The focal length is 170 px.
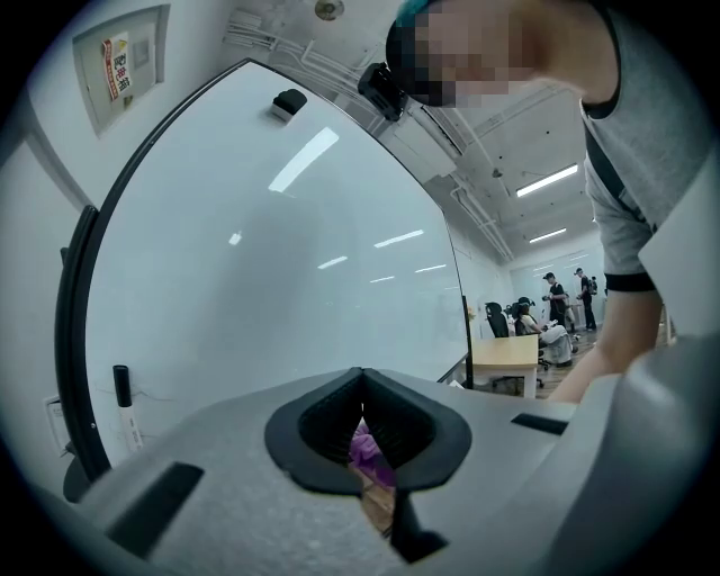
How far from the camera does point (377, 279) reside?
373 millimetres

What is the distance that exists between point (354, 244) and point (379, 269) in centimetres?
8.5

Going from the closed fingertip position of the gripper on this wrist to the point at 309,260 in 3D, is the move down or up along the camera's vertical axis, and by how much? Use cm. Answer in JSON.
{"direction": "up", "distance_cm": 9.4}

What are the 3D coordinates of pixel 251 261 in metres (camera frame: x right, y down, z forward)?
(-0.133, -0.032, 0.197)

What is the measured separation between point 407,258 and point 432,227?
377 mm

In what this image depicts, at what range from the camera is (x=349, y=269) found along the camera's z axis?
317mm

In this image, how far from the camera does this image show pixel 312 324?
24.2 centimetres

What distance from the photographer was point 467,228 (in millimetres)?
3270

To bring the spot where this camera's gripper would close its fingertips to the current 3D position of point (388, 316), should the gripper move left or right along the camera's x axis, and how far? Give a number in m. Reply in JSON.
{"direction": "right", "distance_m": 0.065}

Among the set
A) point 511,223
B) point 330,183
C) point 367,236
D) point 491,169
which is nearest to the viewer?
point 330,183

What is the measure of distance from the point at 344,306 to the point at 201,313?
0.679ft

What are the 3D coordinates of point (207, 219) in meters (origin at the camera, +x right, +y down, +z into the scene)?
(-0.180, -0.081, 0.162)

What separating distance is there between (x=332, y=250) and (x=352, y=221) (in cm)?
9.9

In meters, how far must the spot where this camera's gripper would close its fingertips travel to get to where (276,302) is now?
0.155

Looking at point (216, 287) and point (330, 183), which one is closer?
point (216, 287)

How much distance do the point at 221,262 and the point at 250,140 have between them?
223mm

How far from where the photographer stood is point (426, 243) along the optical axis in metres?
0.647

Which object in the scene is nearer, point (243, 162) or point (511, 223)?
point (243, 162)

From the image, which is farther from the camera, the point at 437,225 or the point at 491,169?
the point at 491,169

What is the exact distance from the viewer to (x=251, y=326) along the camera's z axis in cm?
18.4

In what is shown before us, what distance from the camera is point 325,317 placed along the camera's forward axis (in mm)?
261

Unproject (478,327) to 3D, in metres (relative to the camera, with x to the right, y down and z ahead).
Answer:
(2.126, 0.718, 2.575)

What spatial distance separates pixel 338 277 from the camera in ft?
0.965

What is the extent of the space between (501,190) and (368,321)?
4.901m

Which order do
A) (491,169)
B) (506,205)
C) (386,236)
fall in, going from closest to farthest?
1. (386,236)
2. (491,169)
3. (506,205)

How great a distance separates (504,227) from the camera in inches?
162.39

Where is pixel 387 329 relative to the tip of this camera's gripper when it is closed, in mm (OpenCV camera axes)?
(60, 39, 255)
